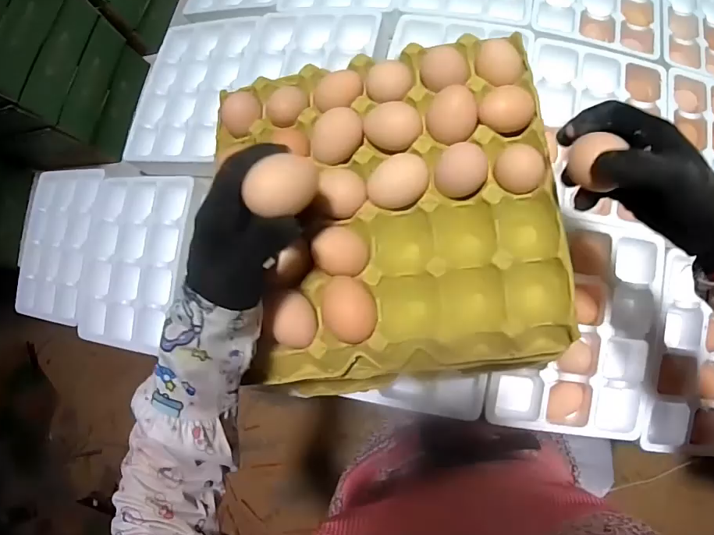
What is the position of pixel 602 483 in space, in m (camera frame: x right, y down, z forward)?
(0.259, 0.235, 0.433)

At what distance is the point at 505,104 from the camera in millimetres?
359

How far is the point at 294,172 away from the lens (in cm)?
29.4

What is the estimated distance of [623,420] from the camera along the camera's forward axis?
47.0 centimetres

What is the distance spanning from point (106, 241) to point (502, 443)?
1.971ft

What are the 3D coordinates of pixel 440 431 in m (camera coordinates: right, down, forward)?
(0.091, 0.185, 0.515)

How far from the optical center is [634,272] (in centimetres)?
48.3

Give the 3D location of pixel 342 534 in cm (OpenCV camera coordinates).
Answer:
(-1.4, 15.5, 25.2)

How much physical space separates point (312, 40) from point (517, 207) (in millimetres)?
419

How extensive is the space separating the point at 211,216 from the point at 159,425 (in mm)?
141

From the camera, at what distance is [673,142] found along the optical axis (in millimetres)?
240

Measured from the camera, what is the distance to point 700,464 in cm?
113.4

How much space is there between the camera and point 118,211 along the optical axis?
651 millimetres

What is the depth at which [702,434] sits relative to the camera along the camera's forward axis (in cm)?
44.6

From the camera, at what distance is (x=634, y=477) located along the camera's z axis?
1157 millimetres
